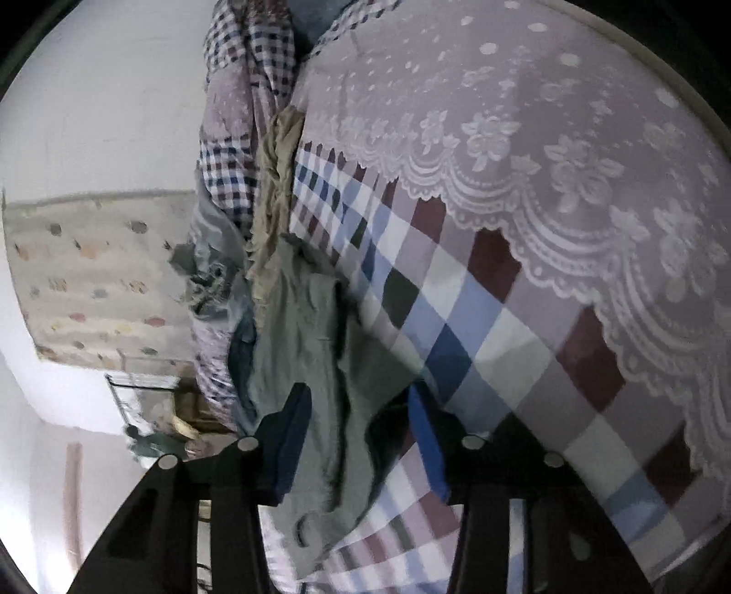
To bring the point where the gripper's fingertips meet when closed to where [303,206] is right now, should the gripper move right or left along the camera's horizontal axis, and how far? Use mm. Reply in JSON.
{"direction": "left", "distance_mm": 84}

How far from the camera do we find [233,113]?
56.0 centimetres

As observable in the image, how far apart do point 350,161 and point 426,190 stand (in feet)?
0.54

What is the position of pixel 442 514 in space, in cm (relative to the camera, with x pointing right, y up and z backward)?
(3.8, -9.2, -10.3)

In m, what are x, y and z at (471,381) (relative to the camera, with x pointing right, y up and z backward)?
(0.042, -0.025, -0.099)

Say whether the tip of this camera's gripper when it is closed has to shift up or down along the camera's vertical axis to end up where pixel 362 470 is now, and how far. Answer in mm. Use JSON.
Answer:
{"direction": "down", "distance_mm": 60}

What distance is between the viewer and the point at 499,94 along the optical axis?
77 mm

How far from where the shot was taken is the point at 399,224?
0.15 m

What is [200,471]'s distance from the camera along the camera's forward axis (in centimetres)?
6.6

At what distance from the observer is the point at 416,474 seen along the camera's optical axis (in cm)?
12.4

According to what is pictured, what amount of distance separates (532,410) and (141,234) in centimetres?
154.2

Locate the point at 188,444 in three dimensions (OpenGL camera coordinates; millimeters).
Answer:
(-1034, -772, -1330)

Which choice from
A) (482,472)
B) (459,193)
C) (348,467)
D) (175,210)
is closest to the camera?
(482,472)

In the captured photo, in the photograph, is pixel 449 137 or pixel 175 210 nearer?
pixel 449 137

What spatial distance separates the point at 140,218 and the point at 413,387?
1.48 m

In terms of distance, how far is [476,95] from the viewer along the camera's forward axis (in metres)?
0.09

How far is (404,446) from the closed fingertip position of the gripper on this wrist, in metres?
0.04

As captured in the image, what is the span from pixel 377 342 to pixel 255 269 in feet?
1.21

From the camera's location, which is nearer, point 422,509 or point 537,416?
point 537,416

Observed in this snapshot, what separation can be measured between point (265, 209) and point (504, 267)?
0.50 m

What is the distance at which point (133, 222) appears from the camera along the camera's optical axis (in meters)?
0.97

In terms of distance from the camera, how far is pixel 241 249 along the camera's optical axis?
0.74 m

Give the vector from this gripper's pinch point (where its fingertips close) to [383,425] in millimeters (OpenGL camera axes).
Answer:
(12, -26, -21)

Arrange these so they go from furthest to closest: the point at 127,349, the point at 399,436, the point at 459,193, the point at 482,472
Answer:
the point at 127,349, the point at 399,436, the point at 459,193, the point at 482,472

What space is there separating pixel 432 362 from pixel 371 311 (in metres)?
0.07

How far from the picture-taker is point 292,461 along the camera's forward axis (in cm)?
8.6
